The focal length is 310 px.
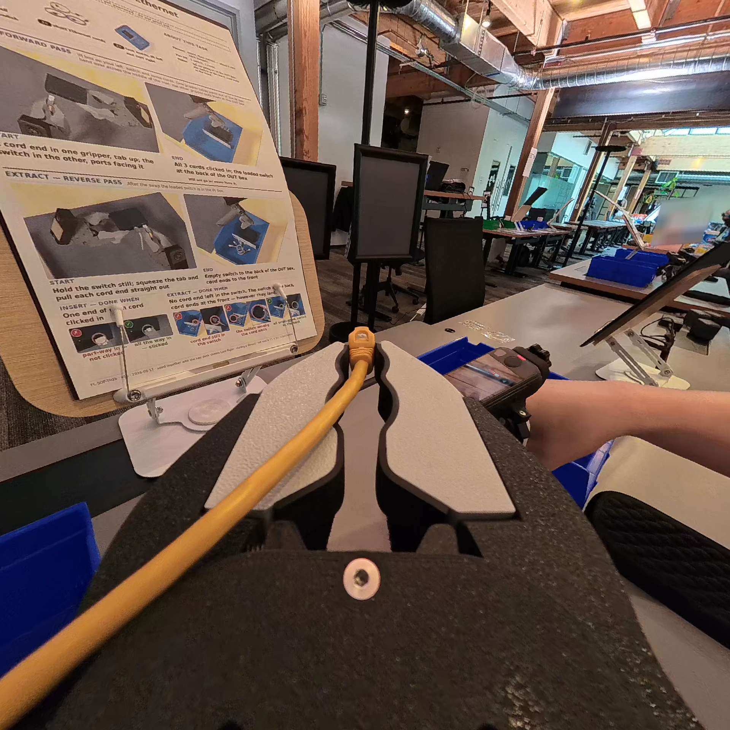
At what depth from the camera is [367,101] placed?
1.679 meters

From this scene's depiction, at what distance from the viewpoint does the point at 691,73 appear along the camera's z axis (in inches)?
150.81

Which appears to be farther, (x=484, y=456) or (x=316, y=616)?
(x=484, y=456)

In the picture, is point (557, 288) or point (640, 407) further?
point (557, 288)

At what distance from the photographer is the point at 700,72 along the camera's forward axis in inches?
148.88

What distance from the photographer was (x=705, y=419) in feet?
0.781

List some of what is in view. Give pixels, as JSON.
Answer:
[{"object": "yellow cord", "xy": [253, 489]}]

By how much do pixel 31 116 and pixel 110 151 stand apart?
0.174ft

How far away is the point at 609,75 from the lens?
4.300 meters

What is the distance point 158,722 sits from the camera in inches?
1.43

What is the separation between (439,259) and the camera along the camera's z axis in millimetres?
1305

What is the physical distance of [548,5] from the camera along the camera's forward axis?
4279mm

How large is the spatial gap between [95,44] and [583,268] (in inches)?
93.77

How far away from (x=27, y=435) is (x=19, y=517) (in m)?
1.470

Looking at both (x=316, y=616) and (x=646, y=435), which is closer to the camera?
(x=316, y=616)

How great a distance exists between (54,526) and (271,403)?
284mm

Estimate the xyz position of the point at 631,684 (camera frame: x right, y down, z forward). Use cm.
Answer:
(3.6, 4.3, 4.1)

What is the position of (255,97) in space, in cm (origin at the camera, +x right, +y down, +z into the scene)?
(-14.8, -36.2, 41.4)
